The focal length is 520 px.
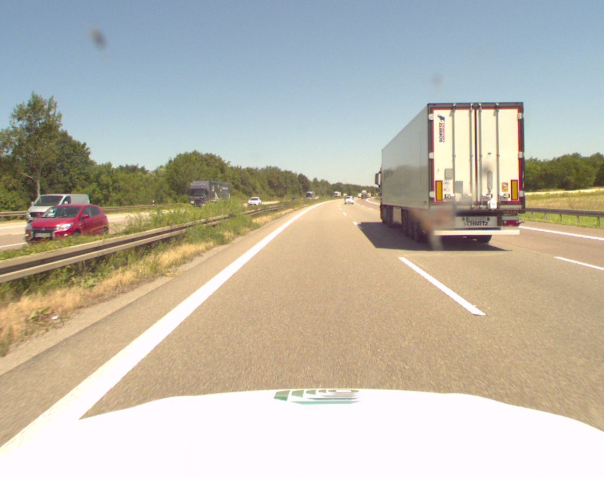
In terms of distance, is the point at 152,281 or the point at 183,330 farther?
the point at 152,281

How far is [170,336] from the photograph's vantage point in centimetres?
588

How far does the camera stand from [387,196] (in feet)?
82.8

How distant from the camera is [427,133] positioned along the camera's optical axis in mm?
14276

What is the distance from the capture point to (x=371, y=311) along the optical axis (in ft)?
22.7

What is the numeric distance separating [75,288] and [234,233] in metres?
12.6

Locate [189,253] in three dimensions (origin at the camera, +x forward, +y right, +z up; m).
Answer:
(14.11, -3.00, -0.36)

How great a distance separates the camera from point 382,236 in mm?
19664

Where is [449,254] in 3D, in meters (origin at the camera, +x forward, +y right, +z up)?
(13.47, 3.80, -0.37)

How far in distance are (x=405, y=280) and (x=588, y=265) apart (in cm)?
453

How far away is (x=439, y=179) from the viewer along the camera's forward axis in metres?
13.1

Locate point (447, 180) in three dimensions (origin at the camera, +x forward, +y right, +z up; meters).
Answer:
(13.06, 3.69, 1.46)

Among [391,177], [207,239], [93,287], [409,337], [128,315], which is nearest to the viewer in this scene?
[409,337]

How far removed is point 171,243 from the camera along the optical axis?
1512 centimetres

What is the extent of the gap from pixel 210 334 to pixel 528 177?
33.4 ft

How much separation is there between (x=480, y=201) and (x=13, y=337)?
1072 cm

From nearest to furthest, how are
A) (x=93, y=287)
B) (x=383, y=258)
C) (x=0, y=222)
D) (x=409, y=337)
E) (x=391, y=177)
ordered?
(x=409, y=337)
(x=93, y=287)
(x=383, y=258)
(x=391, y=177)
(x=0, y=222)

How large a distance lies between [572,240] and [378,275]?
34.3ft

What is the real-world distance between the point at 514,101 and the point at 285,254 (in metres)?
7.02

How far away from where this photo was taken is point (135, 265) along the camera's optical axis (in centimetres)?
1102

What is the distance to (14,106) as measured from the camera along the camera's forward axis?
45164 mm
